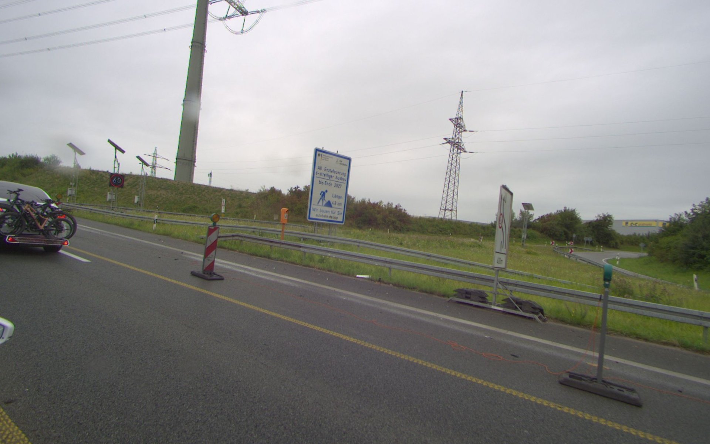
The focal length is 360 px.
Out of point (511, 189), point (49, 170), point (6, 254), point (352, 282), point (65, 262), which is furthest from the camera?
point (49, 170)

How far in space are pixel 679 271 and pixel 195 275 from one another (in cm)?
4617

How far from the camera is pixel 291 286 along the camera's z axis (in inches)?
348

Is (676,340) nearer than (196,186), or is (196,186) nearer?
(676,340)

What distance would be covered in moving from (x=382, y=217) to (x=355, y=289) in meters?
55.8

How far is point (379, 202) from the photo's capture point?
68.4 m

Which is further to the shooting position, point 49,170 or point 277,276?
point 49,170

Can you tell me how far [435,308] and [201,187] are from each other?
6273 centimetres

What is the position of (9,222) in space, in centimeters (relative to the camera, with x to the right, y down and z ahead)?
(-702, -19, 738)

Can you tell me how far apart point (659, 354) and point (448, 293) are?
4.78m

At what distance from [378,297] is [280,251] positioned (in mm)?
7675

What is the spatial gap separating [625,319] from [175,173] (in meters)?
82.3

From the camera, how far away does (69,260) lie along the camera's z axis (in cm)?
847

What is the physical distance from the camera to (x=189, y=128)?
76.5m

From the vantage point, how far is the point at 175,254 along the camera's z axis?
12.2 metres

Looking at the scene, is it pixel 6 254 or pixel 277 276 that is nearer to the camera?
pixel 6 254

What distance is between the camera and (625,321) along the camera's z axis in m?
8.94

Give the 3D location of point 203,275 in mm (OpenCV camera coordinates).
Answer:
(-3607, 982, 8577)

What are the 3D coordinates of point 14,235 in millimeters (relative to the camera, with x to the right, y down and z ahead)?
(-7196, 80, 7679)

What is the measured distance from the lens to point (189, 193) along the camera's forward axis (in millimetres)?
61451

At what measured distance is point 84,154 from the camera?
36.8 meters

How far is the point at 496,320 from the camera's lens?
7.98 m

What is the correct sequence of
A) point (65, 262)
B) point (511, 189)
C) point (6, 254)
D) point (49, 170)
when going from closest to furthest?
1. point (6, 254)
2. point (65, 262)
3. point (511, 189)
4. point (49, 170)
